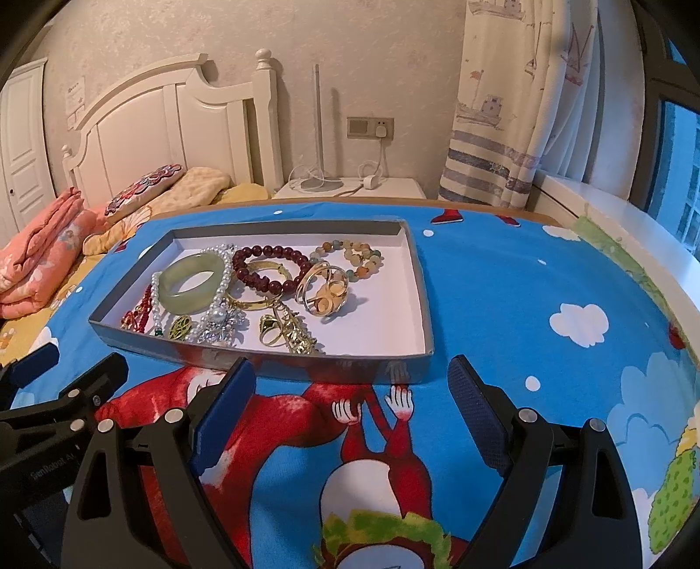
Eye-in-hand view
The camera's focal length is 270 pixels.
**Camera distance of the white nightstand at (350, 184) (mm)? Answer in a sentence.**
In camera coordinates, the white nightstand at (350, 184) has a depth of 912 millimeters.

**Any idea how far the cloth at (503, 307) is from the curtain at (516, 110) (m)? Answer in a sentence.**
The direct distance between the cloth at (503, 307) and the curtain at (516, 110) works out to 0.633 meters.

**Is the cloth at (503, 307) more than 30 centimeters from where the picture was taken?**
No

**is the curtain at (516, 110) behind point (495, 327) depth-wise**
Yes

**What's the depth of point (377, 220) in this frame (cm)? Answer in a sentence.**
Along the camera's viewing axis, point (377, 220) is 27.4 centimeters out.

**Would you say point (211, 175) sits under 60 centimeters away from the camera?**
No

